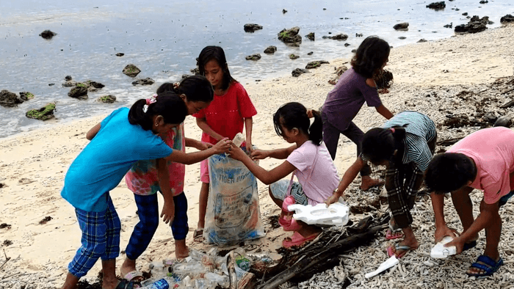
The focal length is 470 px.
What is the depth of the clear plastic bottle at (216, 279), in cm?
350.0
